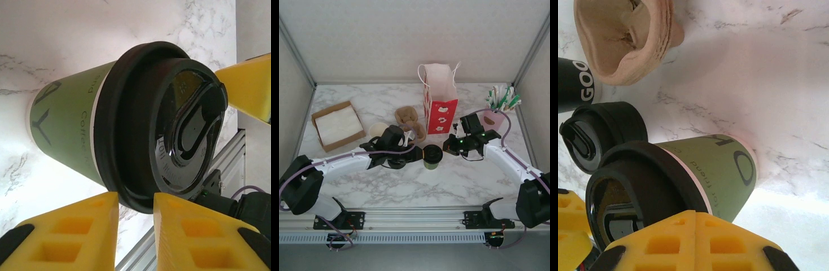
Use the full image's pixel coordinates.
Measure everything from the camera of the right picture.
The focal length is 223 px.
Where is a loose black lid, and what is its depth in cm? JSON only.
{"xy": [603, 132], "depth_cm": 23.5}
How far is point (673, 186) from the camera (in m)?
0.10
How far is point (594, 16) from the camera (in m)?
0.22
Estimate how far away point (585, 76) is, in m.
0.29
